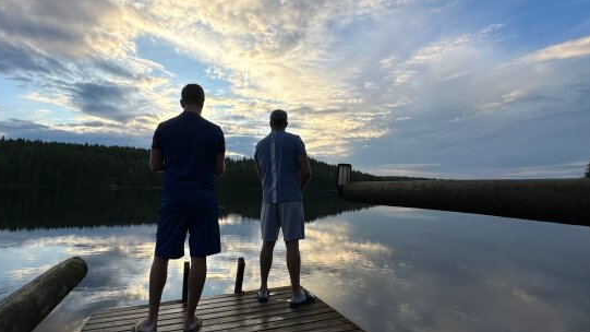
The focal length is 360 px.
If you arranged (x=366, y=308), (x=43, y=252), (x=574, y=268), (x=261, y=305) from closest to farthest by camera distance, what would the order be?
(x=261, y=305)
(x=366, y=308)
(x=43, y=252)
(x=574, y=268)

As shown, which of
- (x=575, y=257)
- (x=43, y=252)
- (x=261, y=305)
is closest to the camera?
(x=261, y=305)

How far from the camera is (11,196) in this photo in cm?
6229

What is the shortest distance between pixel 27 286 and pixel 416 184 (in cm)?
324

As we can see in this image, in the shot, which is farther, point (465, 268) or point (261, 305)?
point (465, 268)

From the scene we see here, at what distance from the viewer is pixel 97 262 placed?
53.8 feet

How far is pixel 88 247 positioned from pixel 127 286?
9537 mm

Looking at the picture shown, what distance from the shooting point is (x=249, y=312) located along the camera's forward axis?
5249mm

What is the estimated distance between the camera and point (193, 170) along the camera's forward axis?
3.77 meters

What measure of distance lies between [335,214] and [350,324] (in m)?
50.5

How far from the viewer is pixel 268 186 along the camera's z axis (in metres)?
5.30

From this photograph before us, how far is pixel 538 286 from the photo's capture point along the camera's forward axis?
1740 centimetres

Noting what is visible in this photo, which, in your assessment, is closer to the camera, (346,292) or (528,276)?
(346,292)

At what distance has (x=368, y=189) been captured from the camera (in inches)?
156

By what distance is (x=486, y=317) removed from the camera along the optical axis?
12.7 meters

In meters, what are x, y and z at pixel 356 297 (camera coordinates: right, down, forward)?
(2.18, 4.81, 13.41)

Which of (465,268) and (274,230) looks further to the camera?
(465,268)

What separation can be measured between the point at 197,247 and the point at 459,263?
20941mm

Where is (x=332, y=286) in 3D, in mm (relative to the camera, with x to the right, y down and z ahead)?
(1426, 4830, 14586)

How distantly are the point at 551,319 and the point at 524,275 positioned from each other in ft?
24.2

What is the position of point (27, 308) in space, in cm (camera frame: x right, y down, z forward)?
(-189, 101, 239)

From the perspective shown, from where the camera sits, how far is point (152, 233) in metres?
27.1

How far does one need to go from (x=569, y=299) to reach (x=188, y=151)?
58.3 ft
